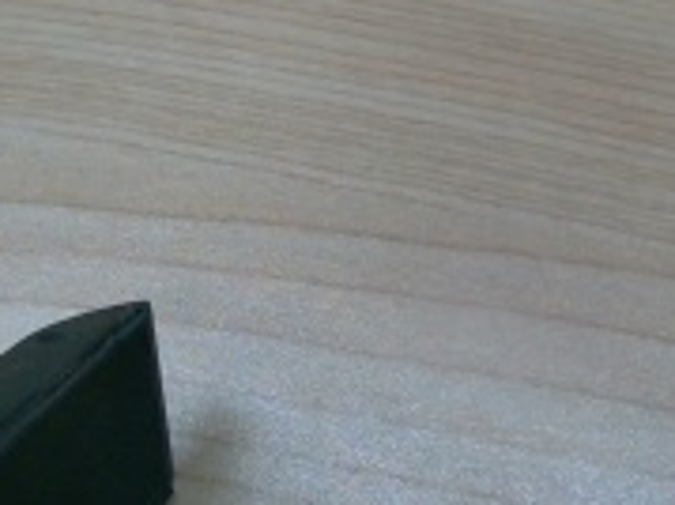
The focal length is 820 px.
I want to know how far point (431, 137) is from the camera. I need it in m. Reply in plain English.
Looks like 0.119 meters.
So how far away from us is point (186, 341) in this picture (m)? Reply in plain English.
The camera is 0.110 meters from point (186, 341).
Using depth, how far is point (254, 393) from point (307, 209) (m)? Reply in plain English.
Around 0.027 meters.
